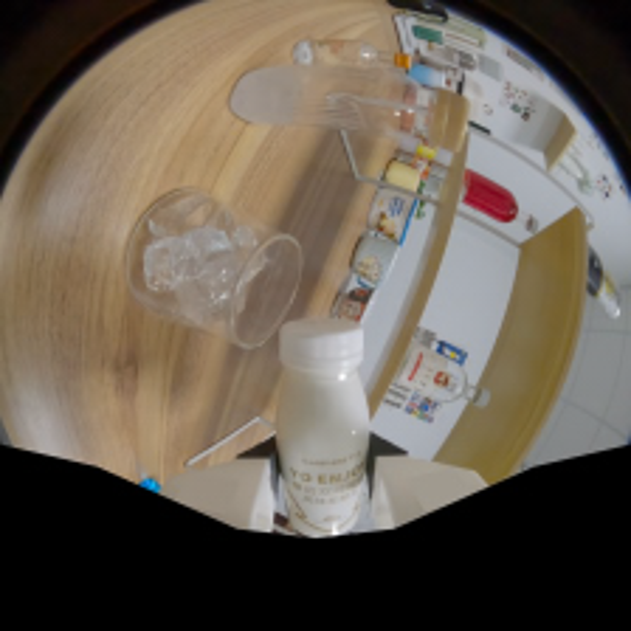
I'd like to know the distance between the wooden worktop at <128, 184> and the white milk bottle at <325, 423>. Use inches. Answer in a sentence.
The estimated distance from the white milk bottle at <325, 423> to the wooden worktop at <128, 184> is 6.0 inches.
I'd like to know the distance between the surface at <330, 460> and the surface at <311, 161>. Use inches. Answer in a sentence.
The estimated distance from the surface at <311, 161> to the surface at <330, 460> is 10.9 inches.
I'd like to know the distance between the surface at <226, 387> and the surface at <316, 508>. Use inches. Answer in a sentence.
The estimated distance from the surface at <316, 508> to the surface at <226, 387> is 8.3 inches.
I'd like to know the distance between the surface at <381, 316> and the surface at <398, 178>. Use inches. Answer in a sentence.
The estimated distance from the surface at <398, 178> to the surface at <381, 316> is 59.7 inches.
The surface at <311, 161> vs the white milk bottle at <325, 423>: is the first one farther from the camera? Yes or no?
yes
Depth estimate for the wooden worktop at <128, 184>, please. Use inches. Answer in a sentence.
The range from the camera to the wooden worktop at <128, 184> is 3.3 inches.
